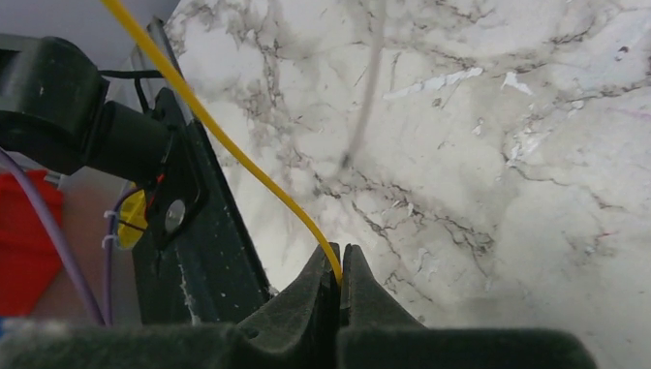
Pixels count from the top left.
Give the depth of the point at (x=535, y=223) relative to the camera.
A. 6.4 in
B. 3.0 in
A.

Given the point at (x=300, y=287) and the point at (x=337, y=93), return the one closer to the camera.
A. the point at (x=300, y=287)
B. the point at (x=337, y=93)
A.

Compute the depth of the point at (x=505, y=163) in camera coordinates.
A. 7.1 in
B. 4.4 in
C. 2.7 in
A.

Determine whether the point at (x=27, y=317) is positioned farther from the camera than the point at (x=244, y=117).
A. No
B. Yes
B.

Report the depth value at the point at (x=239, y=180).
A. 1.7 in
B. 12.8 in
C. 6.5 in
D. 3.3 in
B.

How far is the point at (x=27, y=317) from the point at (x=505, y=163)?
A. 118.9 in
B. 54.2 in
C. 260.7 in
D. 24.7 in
D.

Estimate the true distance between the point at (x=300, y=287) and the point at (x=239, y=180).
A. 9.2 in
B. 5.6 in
A.

